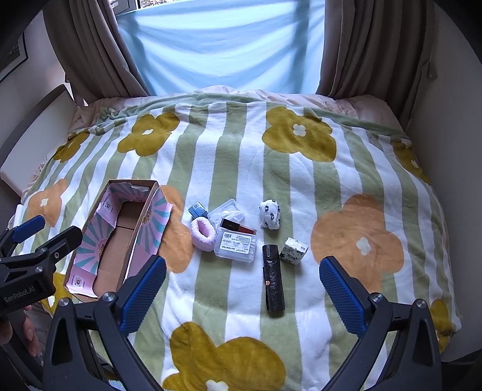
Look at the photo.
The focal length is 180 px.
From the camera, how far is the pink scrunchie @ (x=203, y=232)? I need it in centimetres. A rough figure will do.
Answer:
40 cm
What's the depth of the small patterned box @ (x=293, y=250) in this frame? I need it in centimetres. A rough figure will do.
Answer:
35 cm
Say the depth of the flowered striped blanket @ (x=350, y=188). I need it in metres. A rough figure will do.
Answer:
0.43 m
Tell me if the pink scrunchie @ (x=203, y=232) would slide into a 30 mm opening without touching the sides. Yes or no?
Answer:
No
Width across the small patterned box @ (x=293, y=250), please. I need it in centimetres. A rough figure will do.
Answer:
5 cm
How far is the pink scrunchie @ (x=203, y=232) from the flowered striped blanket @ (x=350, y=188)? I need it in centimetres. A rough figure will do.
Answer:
39 cm
